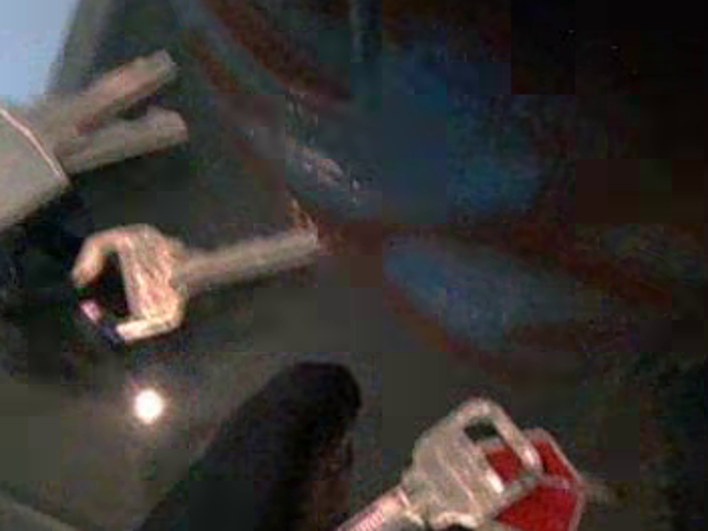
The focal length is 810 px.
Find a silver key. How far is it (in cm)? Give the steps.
Location: (161, 274)
Opposite edges: (123, 285), (317, 237)
Span in pixels = √((317 - 123)² + (285 - 237)²) = 200 px
True span ≈ 3.7 cm
Depth = focal length × true span / span in pixels = 810 × 3.7 / 200 = 15.0 cm
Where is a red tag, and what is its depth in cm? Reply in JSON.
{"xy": [548, 515], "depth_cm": 13.9}
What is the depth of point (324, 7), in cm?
18.3
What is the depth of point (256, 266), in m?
0.154
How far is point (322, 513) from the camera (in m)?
0.080
